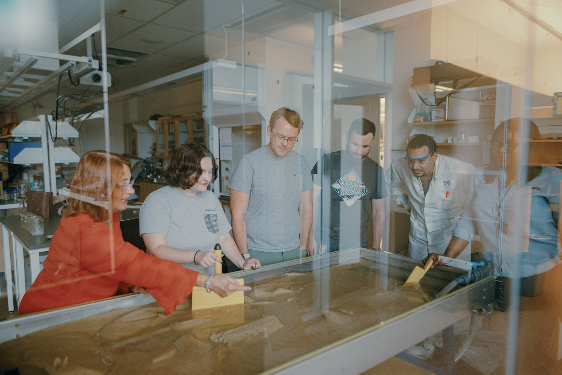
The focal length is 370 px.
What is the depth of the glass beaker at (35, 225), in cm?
211.1
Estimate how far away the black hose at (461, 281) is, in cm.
141.6
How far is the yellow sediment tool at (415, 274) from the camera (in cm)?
144.1
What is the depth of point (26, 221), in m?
2.117
